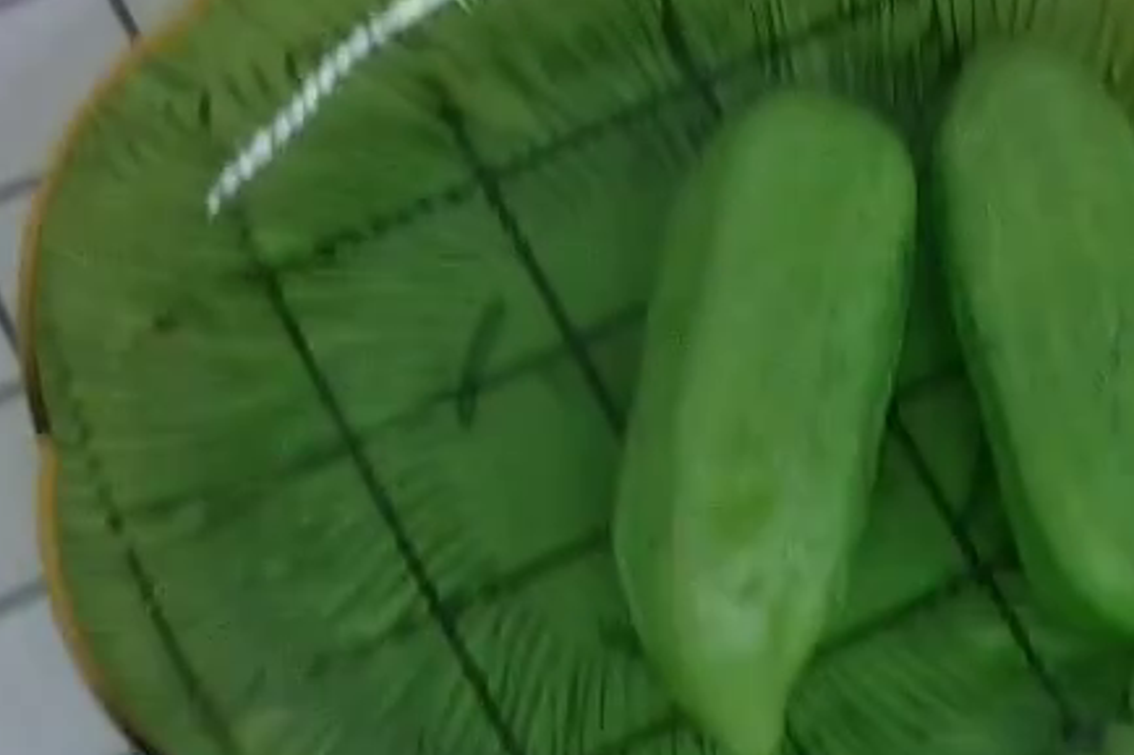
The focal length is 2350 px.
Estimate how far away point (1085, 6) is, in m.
0.47
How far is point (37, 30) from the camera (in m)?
0.47
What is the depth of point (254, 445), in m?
0.44
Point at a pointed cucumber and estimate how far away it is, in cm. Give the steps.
Pixel: (782, 288)
Edge pixels: (696, 722), (822, 95)
Apparent size = √((822 - 696)² + (722 - 95)²) = 640 px
True size ≈ 11.9 cm
Distance from the camera = focal length · true size / apparent size = 2350 · 11.9 / 640 = 43.7 cm
